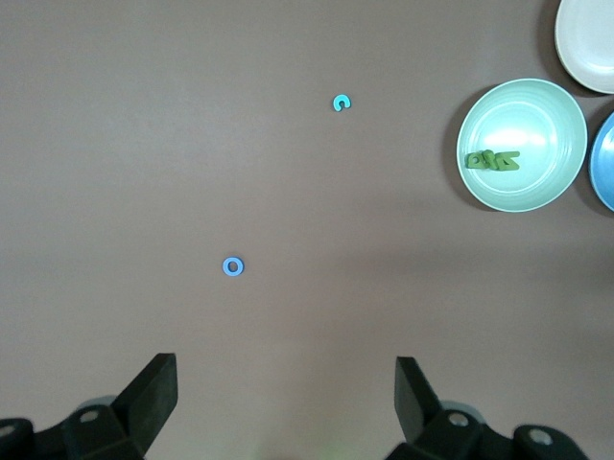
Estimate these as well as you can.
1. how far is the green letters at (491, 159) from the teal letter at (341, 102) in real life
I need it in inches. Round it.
around 10 inches
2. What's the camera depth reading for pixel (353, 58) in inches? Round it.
around 22 inches
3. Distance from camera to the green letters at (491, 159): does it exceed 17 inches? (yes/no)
yes
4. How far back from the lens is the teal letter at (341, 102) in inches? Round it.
around 22 inches
